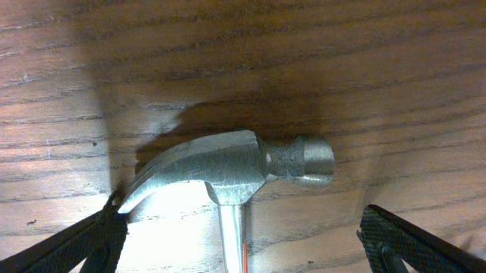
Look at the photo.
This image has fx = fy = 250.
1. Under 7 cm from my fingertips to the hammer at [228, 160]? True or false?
True.
